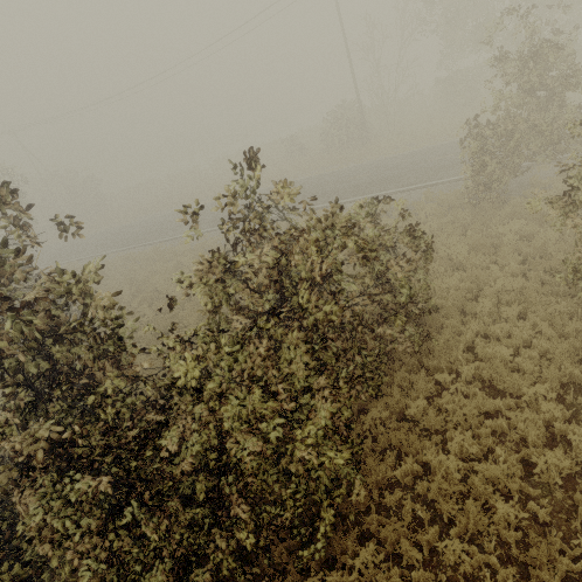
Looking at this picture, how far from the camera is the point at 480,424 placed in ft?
23.8

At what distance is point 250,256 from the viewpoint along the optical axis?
18.6ft

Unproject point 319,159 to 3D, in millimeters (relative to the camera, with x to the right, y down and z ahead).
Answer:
(2409, -10687, 30431)

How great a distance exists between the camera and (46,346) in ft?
19.3

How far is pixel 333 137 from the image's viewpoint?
3082 cm

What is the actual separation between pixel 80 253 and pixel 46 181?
26231 millimetres

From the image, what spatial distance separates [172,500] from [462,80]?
3319 cm

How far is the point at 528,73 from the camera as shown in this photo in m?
11.4

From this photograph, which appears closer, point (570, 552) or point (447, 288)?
point (570, 552)

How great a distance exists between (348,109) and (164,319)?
25.9m

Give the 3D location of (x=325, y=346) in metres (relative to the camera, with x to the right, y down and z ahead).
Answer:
(0.49, 0.76, 5.12)

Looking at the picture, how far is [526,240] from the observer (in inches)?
469

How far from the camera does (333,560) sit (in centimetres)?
624

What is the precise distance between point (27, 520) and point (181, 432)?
2.30 metres

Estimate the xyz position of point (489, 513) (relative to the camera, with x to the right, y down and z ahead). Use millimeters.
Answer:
(3045, 3409, 5488)

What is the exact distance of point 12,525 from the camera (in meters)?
6.57

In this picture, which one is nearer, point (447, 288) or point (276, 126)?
point (447, 288)

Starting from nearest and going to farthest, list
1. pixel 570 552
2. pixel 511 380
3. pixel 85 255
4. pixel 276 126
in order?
pixel 570 552 → pixel 511 380 → pixel 85 255 → pixel 276 126

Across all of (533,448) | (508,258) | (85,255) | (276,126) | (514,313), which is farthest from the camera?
(276,126)

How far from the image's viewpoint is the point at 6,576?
5.20m

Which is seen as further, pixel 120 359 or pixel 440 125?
pixel 440 125
